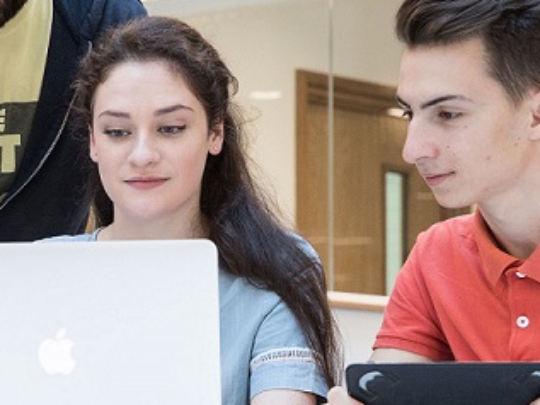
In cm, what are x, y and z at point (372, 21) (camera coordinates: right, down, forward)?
(33, -58, 548)

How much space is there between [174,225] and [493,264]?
45 centimetres

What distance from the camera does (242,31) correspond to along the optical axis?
208 inches

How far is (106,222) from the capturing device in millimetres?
2281

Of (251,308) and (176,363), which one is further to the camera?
(251,308)

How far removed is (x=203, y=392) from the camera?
1.45m

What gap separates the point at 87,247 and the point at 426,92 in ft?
2.03

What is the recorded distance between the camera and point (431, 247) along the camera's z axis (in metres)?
2.06

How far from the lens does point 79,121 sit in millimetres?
2377

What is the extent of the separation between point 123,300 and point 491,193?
63cm

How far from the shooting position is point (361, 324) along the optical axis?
4.92m

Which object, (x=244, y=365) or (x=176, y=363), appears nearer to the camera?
(x=176, y=363)

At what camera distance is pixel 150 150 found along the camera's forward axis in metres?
2.14

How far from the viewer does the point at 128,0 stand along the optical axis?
260cm

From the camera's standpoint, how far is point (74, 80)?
2.42 meters

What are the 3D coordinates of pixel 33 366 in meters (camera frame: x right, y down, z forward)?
(-0.20, 0.14, 1.44)

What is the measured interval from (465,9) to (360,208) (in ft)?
11.4

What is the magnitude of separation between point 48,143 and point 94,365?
1040 mm

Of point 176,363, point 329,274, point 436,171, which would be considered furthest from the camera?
point 329,274

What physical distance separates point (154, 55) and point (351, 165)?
127 inches

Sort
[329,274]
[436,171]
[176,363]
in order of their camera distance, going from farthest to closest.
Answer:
[329,274]
[436,171]
[176,363]

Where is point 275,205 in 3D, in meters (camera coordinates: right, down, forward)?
(0.01, 0.00, 2.32)
